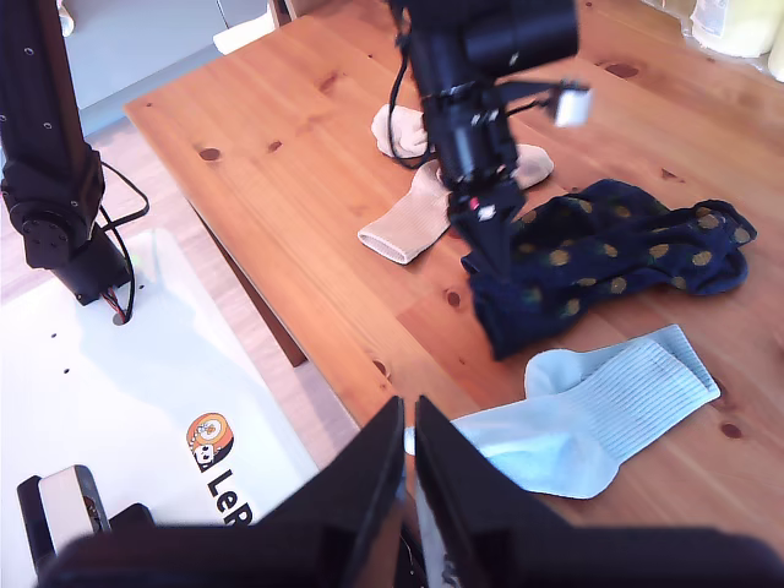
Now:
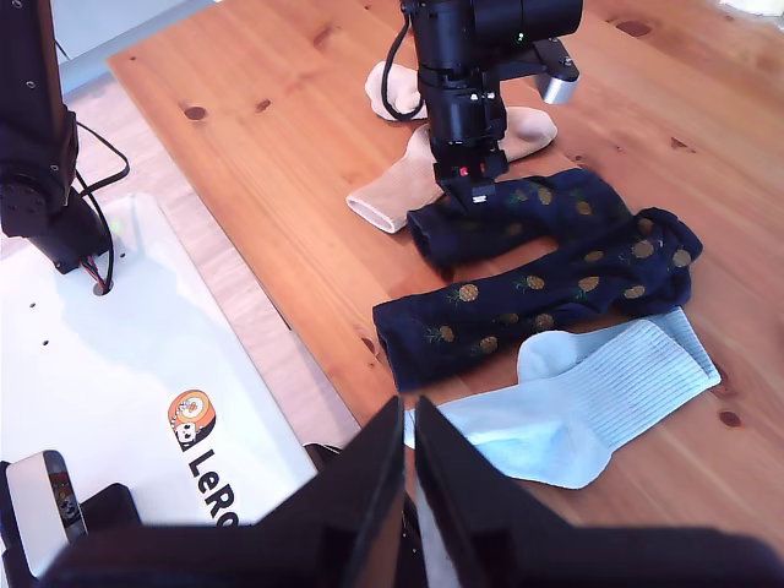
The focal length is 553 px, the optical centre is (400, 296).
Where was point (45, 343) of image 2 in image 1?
[66, 371]
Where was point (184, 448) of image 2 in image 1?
[202, 469]
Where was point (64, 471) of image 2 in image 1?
[93, 485]
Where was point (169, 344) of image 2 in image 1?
[187, 370]
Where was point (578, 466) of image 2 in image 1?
[587, 476]
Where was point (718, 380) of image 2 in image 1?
[718, 394]
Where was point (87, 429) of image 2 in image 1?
[108, 453]
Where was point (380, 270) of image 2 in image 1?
[389, 296]
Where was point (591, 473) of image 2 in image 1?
[599, 484]
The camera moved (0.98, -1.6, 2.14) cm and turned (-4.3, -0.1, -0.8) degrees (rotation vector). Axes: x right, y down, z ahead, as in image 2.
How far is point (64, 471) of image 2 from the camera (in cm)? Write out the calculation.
Same point in image 1: (93, 485)
Lens distortion: small
Corrected for the turn = (93, 485) rotated by (4.3, 0.1, 0.8) degrees = (99, 435)
Disparity in y = 435 - 471 = -36 px
Pixels from centre = 435 - 296 = 139 px
Depth = (focal length * move down - pixels from centre * move ahead) / disparity = (553 * (-1.6) - 139 * 2.14) / (-36) = (-884.8 - 297.46) / (-36) = -1182.26 / (-36) = 32.8 cm
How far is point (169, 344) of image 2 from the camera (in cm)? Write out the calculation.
Same point in image 1: (187, 370)
Lens distortion: small
Corrected for the turn = (187, 370) rotated by (4.3, 0.1, 0.8) degrees = (189, 325)
Disparity in x = 189 - 169 = 20 px
Pixels from centre = 189 - 400 = -211 px
Depth = (focal length * move right - pixels from centre * move ahead) / disparity = (553 * 0.98 - (-211) * 2.14) / 20 = (541.94 - (-451.54)) / 20 = 993.48 / 20 = 49.7 cm
